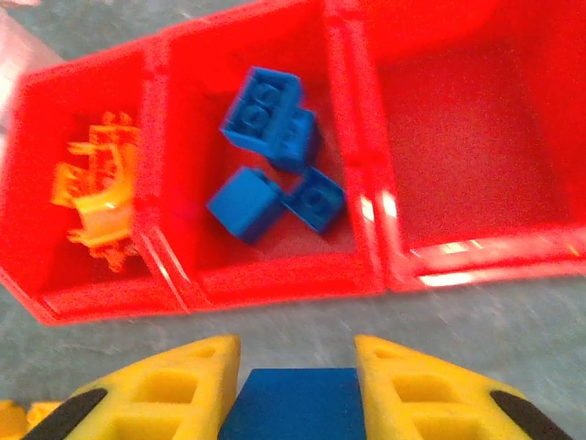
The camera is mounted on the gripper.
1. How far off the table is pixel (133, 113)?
Its height is 1.3 inches.
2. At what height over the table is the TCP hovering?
The tips are 5.5 inches up.
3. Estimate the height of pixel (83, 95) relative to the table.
It's 2.3 inches up.
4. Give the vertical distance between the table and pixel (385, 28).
Its height is 1.6 inches.
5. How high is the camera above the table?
The camera is at 9.3 inches.
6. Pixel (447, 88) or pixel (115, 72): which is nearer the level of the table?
Pixel (447, 88) is lower.
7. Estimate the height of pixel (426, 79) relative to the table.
Its height is 0.0 inches.
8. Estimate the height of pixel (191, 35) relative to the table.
It's 3.1 inches up.
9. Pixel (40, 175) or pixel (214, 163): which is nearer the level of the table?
Pixel (214, 163) is lower.
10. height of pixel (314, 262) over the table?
It's 1.8 inches up.
